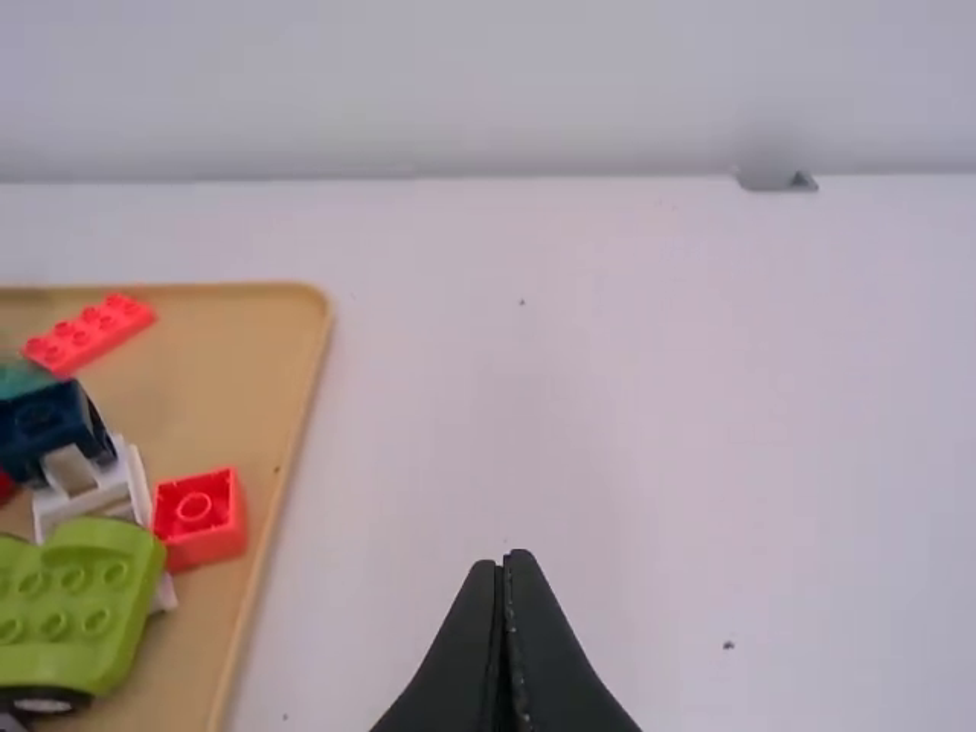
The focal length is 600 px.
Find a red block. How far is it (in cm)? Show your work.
Position in the image: (199, 511)
Edges: (189, 477), (210, 561)
Apparent size = √((210 - 189)² + (561 - 477)²) = 87 px
Physical size ≈ 3.7 cm
Distance = focal length × physical size / apparent size = 600 × 3.7 / 87 = 25.5 cm
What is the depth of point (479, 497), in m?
0.276
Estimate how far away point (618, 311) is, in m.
0.376
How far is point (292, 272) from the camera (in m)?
0.407
